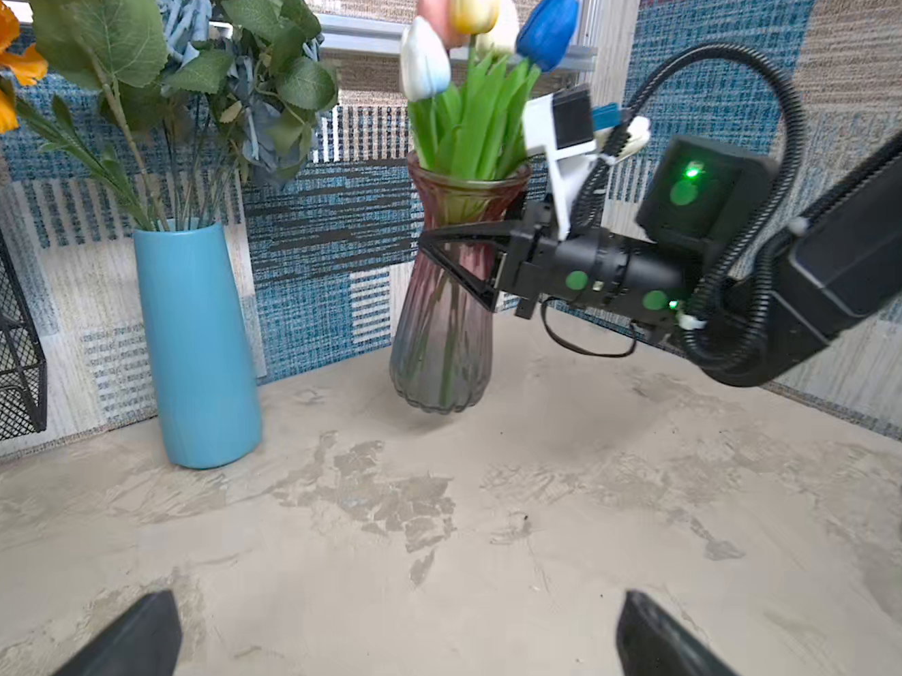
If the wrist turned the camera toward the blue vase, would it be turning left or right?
left

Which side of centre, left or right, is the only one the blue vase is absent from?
right

